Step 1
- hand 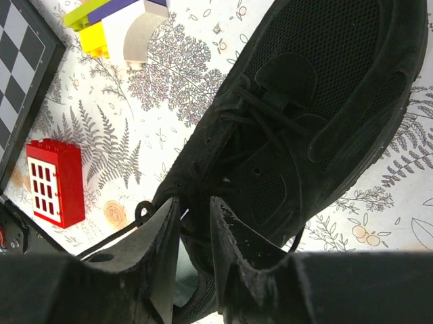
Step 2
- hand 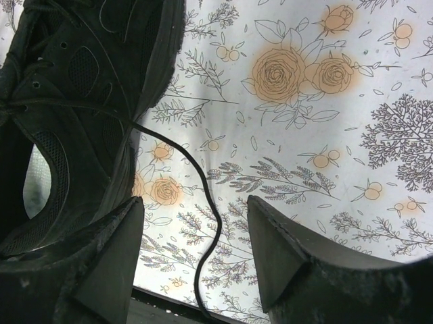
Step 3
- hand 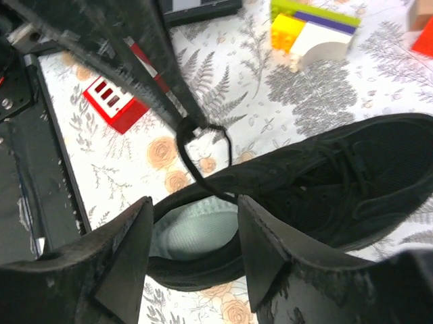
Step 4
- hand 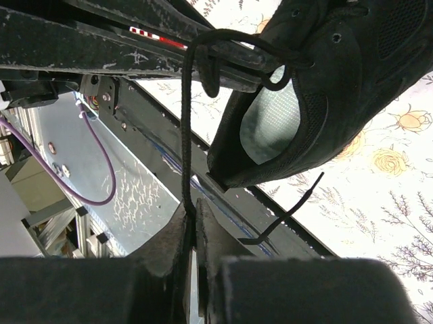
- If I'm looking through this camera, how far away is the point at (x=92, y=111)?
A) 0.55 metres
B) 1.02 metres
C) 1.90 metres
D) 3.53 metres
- A
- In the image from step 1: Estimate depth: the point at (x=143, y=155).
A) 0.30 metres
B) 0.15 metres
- A
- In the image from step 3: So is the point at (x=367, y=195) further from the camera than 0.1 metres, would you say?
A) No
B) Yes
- B
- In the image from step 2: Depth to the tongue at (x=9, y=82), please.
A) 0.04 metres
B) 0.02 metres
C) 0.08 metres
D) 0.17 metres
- D
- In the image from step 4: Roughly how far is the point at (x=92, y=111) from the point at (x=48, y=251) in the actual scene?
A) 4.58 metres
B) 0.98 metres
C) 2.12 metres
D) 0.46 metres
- C
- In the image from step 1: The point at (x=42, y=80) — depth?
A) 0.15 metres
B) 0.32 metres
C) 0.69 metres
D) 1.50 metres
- B
